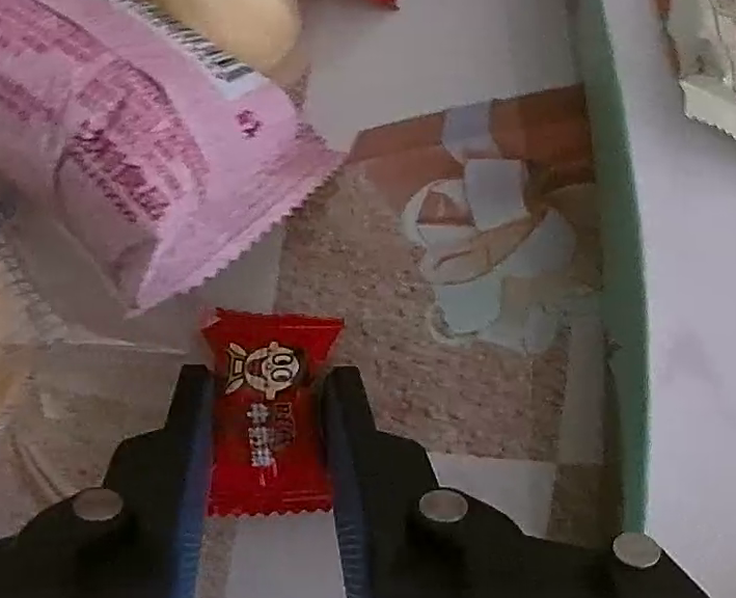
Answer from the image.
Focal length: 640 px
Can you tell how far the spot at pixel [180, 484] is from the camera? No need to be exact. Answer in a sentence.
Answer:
The camera sees the spot at pixel [180, 484] at a depth of 0.08 m.
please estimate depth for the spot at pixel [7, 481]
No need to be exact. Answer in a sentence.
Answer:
The photo places the spot at pixel [7, 481] at a depth of 0.13 m.
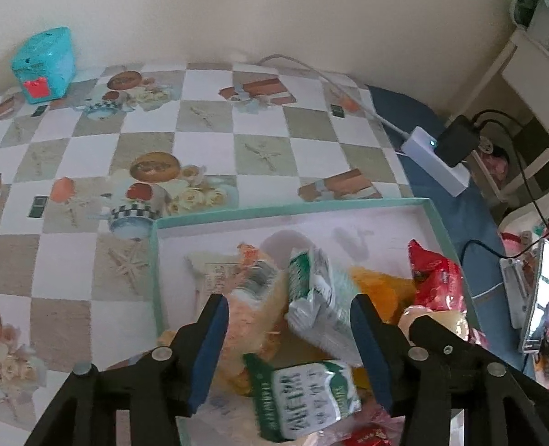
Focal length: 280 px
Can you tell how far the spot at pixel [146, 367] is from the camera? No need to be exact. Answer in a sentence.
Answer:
The camera sees the spot at pixel [146, 367] at a depth of 0.06 m.
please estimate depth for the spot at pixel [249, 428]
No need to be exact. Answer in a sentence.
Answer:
The photo places the spot at pixel [249, 428] at a depth of 0.14 m.
